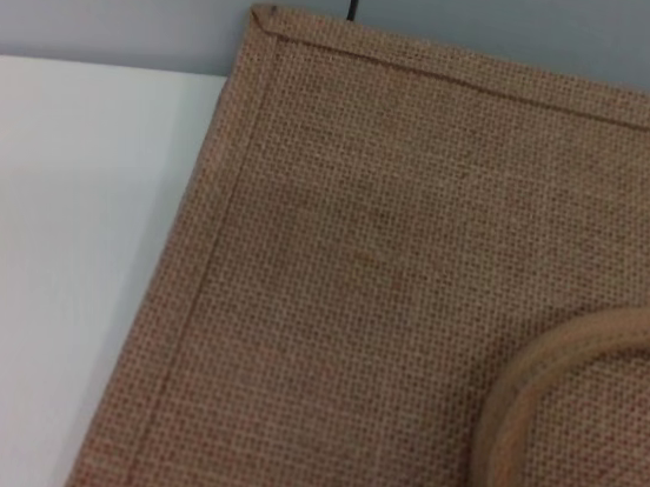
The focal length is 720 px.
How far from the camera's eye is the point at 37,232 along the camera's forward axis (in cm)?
27.5

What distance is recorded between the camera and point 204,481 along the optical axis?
0.775ft

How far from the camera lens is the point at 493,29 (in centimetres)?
30.0

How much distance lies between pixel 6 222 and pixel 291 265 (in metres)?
0.109

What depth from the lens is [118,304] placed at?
10.46 inches

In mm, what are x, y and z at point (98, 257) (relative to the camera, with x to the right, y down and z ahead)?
(-85, 5, 273)

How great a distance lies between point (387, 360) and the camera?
0.843ft

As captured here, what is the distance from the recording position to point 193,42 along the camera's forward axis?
312 mm

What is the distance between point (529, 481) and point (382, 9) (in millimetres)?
190

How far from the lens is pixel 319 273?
26.8 cm

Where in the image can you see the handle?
[532,385]

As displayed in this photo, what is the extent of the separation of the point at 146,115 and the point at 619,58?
20.2cm

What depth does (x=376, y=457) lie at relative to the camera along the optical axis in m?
0.243

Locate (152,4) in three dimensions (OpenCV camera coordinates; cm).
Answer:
(-7.1, -9.9, 29.7)

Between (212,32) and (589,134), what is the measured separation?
0.165 metres
